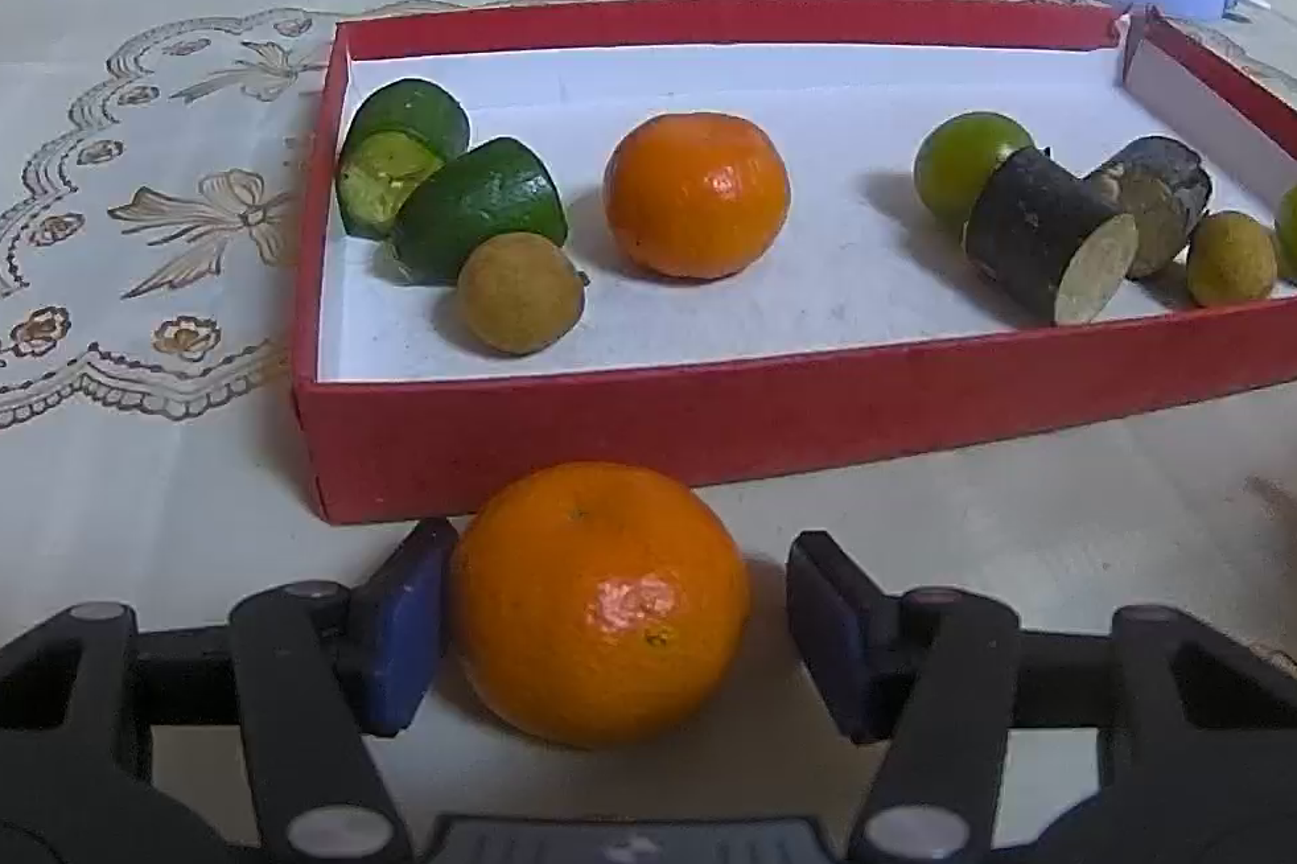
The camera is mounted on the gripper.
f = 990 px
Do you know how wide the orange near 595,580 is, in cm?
4.0 cm
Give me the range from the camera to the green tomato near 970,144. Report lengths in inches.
10.0 in
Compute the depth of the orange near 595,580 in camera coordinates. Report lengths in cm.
12.2 cm
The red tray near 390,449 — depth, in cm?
16.4 cm
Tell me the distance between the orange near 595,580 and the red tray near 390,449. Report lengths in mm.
57 mm
